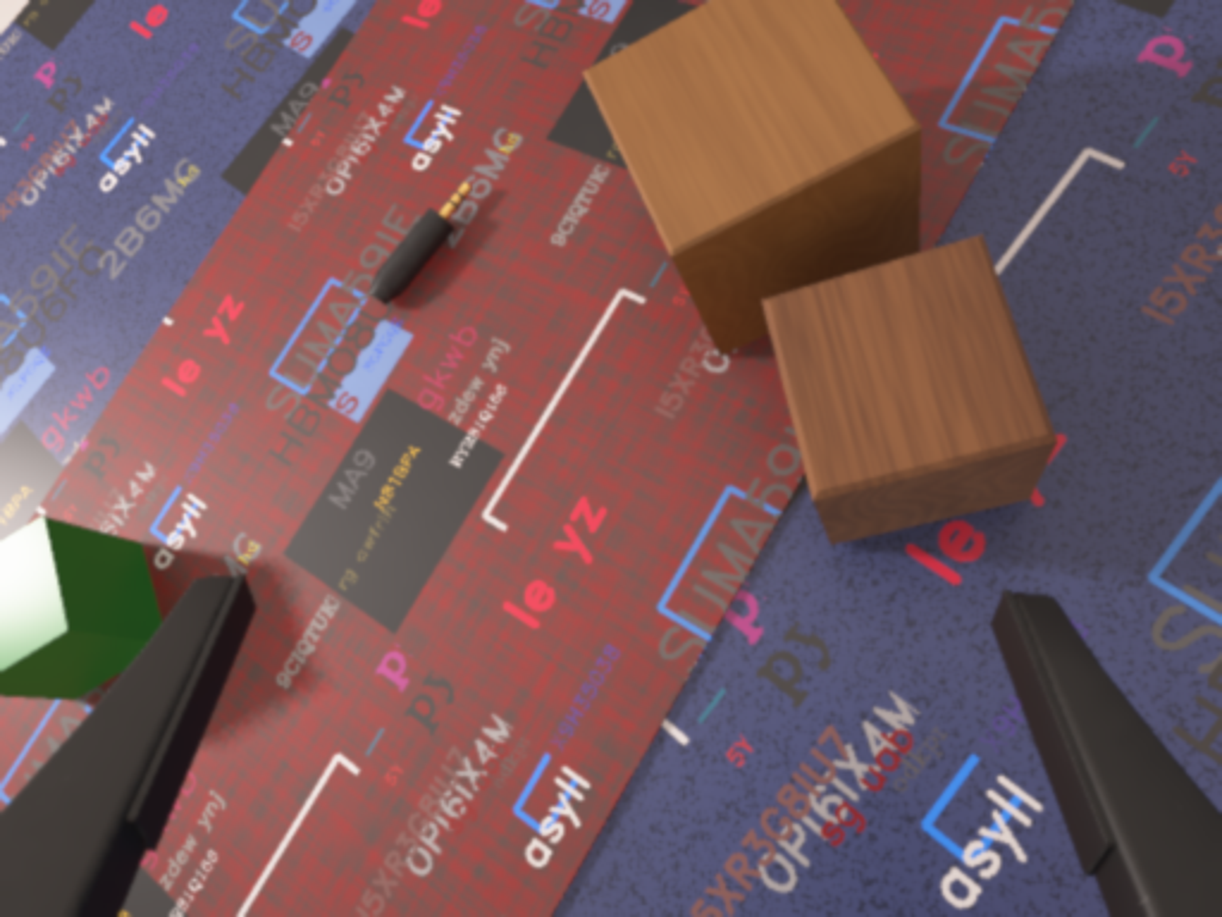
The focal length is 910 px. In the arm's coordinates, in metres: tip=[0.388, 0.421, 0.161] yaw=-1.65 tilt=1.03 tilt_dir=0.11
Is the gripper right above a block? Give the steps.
Block: at (70, 610)
Spot straight below the gripper: (762, 671)
Gap right in the image ≈ -0.187 m
Gap up in the image ≈ 0.013 m
Image right, in the arm's axes = (cos(yaw), sin(yaw)) = (cos(-1.65), sin(-1.65)) = (-0.079, -0.997)
Image up, in the arm's axes = (-sin(yaw), cos(yaw)) = (0.997, -0.079)
Move = gap right * image right + gap up * image up = -0.187 * (-0.079, -0.997) + 0.013 * (0.997, -0.079) = (0.028, 0.185) m
Goal = tip + move = (0.388, 0.421) + (0.028, 0.185) = (0.416, 0.606) m
Length of the move = sqrt(0.028^2 + 0.185^2) = 0.187 m
Lined up (within 0.02 m)? 0.187 >= 0.02, so no
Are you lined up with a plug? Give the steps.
Plug: at (416, 249)
Spot straight below the gripper: (762, 671)
Gap right in the image ≈ -0.104 m
Gap up in the image ≈ 0.128 m
Image right, in the arm's axes = (cos(yaw), sin(yaw)) = (cos(-1.65), sin(-1.65)) = (-0.079, -0.997)
Image up, in the arm's axes = (-sin(yaw), cos(yaw)) = (0.997, -0.079)
Move = gap right * image right + gap up * image up = -0.104 * (-0.079, -0.997) + 0.128 * (0.997, -0.079) = (0.136, 0.094) m
Goal = tip + move = (0.388, 0.421) + (0.136, 0.094) = (0.524, 0.515) m
Length of the move = sqrt(0.136^2 + 0.094^2) = 0.165 m
Lined up (within 0.02 m)? 0.165 >= 0.02, so no
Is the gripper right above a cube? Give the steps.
Cube: at (910, 392)
Spot straight below the gripper: (762, 671)
Gap right in the image ≈ 0.039 m
Gap up in the image ≈ 0.052 m
Image right, in the arm's axes = (cos(yaw), sin(yaw)) = (cos(-1.65), sin(-1.65)) = (-0.079, -0.997)
Image up, in the arm's axes = (-sin(yaw), cos(yaw)) = (0.997, -0.079)
Move = gap right * image right + gap up * image up = 0.039 * (-0.079, -0.997) + 0.052 * (0.997, -0.079) = (0.049, -0.043) m
Goal = tip + move = (0.388, 0.421) + (0.049, -0.043) = (0.437, 0.378) m
Length of the move = sqrt(0.049^2 + (-0.043)^2) = 0.065 m
Lined up (within 0.02 m)? 0.065 >= 0.02, so no
